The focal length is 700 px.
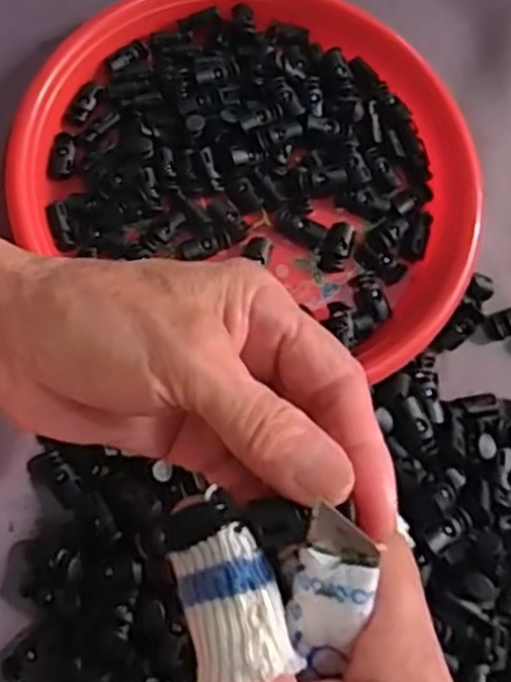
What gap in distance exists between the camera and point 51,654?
34.2 cm

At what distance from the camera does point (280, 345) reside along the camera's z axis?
0.712 feet

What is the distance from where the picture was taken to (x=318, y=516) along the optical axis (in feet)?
0.64

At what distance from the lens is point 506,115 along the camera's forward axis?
444mm

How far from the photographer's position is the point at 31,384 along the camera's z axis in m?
0.21

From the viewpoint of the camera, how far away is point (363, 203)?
0.41 meters

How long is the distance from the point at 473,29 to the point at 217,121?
19.4cm

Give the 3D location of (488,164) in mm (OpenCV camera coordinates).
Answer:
(142, -111, 439)

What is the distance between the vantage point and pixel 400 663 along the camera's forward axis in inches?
7.71

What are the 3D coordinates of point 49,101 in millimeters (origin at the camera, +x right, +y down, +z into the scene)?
(-119, -138, 380)

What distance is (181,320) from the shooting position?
0.636ft

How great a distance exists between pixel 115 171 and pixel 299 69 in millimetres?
130

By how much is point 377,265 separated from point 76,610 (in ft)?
0.74

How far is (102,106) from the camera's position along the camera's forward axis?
39.7 cm

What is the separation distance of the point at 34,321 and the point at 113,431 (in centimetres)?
4.7

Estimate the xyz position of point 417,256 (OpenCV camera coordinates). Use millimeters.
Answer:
(90, -50, 409)
